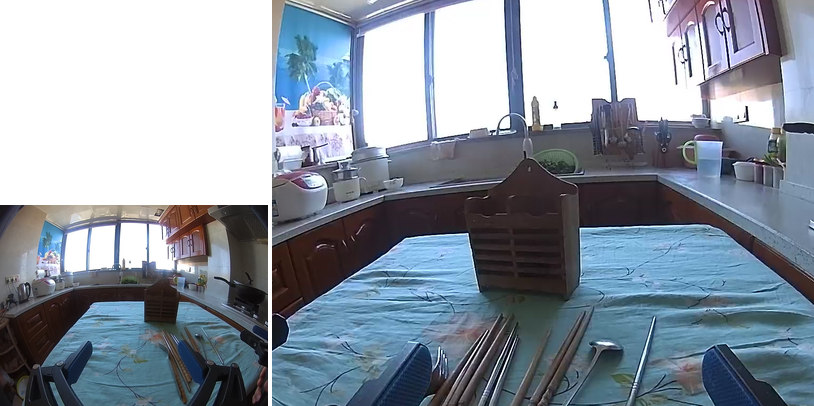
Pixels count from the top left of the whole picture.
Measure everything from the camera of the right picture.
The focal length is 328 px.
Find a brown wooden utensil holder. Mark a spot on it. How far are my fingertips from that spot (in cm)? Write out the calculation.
Where the fingertips would meet: pixel (567, 340), depth ≈ 12.9 cm
Brown wooden utensil holder: pixel (525, 242), depth ≈ 41.0 cm
Ahead = object depth − fingertip depth = 41.0 − 12.9 = 28.1 cm
Right of the fingertips ≈ -5.0 cm
Down from the fingertips ≈ -4.5 cm
Total distance = √(ahead² + right² + down²) = √(28.1² + (-5.0)² + (-4.5)²) = 28.9 cm
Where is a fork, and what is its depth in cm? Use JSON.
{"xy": [439, 367], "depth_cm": 27.8}
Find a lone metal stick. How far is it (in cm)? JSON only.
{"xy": [630, 399], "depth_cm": 23.4}
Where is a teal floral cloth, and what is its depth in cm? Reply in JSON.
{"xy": [691, 301], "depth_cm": 37.3}
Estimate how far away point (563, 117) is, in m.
2.18
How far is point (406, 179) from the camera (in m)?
2.14
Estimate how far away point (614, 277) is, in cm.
46.5
